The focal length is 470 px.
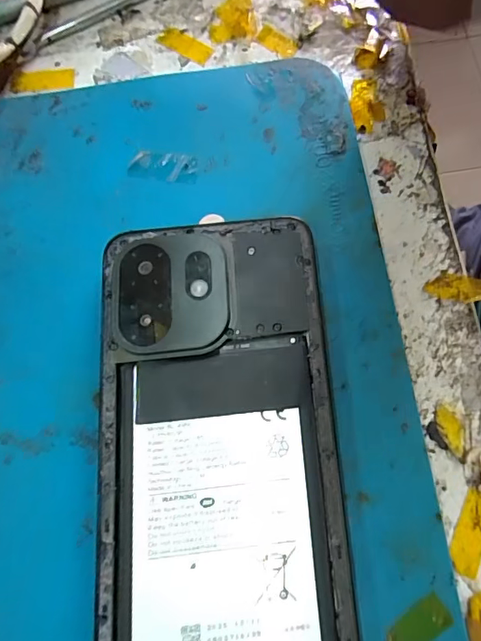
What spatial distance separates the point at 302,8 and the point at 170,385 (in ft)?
0.568

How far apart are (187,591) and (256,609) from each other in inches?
0.82

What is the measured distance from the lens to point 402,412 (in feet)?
0.509

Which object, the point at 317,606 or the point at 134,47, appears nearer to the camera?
the point at 317,606

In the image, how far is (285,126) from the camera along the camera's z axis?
184 millimetres

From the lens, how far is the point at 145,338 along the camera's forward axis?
6.48 inches

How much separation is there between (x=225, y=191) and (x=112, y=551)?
0.127m

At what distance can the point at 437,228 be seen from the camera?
0.547 ft

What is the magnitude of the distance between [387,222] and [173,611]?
145 millimetres

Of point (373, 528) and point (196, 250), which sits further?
point (196, 250)

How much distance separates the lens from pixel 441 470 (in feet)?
0.492

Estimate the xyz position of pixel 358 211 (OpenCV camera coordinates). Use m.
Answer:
(0.048, -0.043, 0.172)

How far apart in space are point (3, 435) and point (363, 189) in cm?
15.4

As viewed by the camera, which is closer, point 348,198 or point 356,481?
point 356,481

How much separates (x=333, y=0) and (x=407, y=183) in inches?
3.76

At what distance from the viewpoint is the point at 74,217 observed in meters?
0.191

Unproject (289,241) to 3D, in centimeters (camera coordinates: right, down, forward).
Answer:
(2.1, -3.0, 16.6)

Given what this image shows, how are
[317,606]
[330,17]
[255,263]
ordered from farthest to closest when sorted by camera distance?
[330,17] > [255,263] > [317,606]

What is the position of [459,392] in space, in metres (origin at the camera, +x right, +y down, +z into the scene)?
(0.078, 0.024, 0.154)

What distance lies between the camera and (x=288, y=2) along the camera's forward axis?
0.201 m

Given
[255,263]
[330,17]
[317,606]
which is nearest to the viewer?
[317,606]

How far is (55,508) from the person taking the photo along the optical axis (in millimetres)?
168

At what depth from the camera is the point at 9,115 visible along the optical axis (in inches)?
8.10
